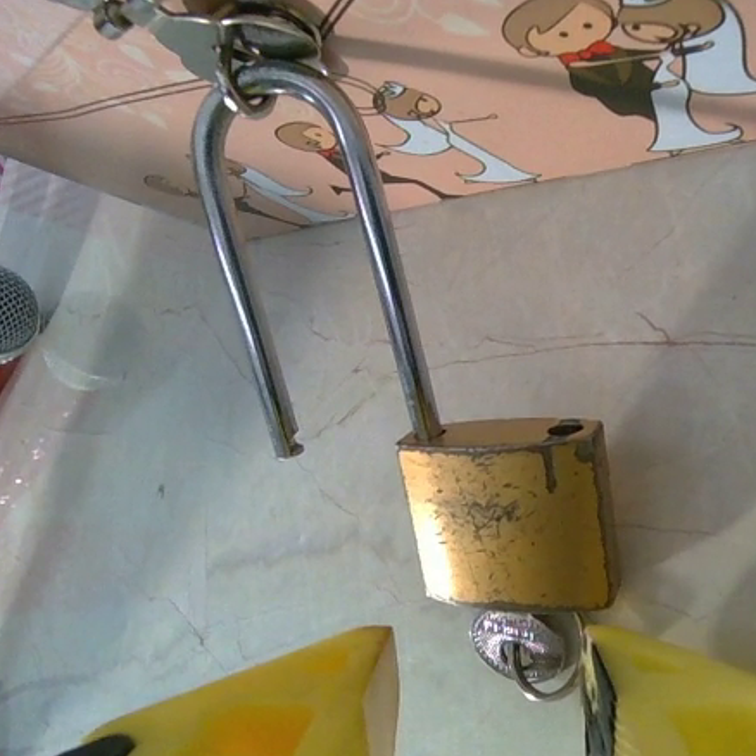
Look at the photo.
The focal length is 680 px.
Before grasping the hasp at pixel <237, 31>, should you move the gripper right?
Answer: No
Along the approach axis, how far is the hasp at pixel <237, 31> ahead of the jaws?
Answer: About 25 mm along the axis.
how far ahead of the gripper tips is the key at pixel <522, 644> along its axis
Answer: Looks like 11 mm.
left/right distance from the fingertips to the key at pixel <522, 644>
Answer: For the key at pixel <522, 644>: 5 mm to the right.
